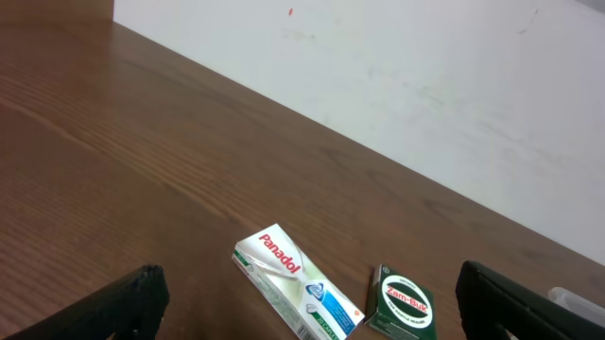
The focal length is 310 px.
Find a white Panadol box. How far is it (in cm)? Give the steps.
Location: (319, 314)
Edge pixels: (274, 306), (316, 266)
Size in pixels = √((316 - 274)² + (306 - 266)²) = 58 px
Real size ≈ 4.9 cm
Distance = focal length × real size / size in pixels = 310 × 4.9 / 58 = 26.2 cm
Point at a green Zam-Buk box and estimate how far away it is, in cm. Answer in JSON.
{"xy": [400, 313], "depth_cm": 28.4}
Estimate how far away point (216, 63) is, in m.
0.618
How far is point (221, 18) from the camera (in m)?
0.574
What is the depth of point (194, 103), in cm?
49.8
